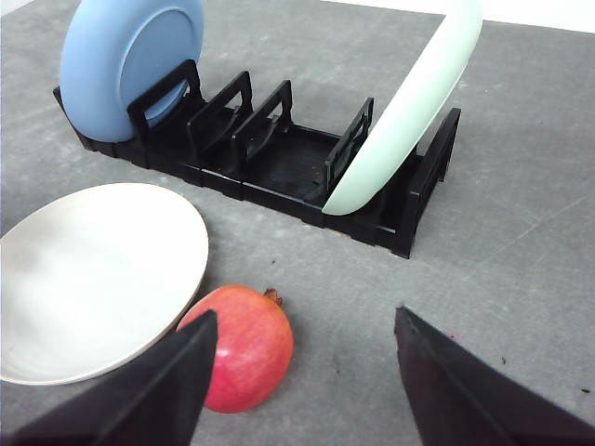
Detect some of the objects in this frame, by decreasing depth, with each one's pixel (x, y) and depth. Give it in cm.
- black dish rack: [260, 156], 44.6 cm
- white plate: [93, 278], 37.6 cm
- blue plate: [113, 51], 36.7 cm
- red pomegranate: [254, 352], 25.3 cm
- white plate: [430, 81], 24.4 cm

